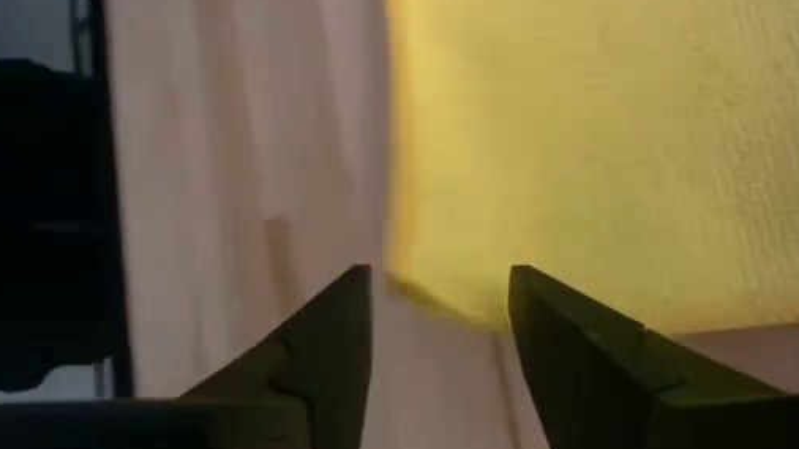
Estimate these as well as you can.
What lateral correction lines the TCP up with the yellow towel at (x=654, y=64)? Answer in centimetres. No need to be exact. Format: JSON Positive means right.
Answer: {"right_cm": 5}
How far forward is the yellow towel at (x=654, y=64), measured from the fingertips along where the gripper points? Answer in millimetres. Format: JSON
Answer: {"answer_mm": 32}
